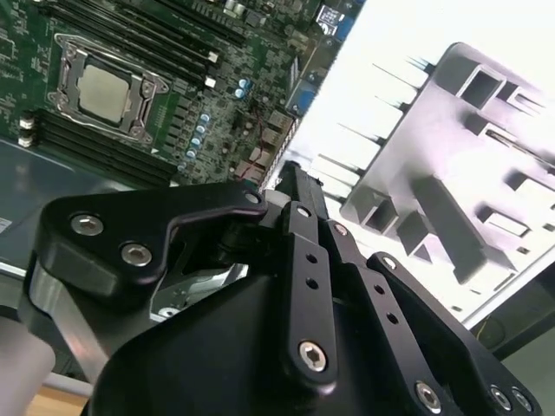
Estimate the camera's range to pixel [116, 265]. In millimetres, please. 68 millimetres from the camera.
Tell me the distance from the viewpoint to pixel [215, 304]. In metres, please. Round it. 0.08 metres.
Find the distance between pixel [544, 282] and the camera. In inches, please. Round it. It's roughly 55 inches from the lens.
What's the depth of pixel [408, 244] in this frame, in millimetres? About 379 millimetres from the camera.
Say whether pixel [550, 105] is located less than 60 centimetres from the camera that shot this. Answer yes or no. yes
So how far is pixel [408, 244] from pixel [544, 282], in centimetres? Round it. 142 centimetres
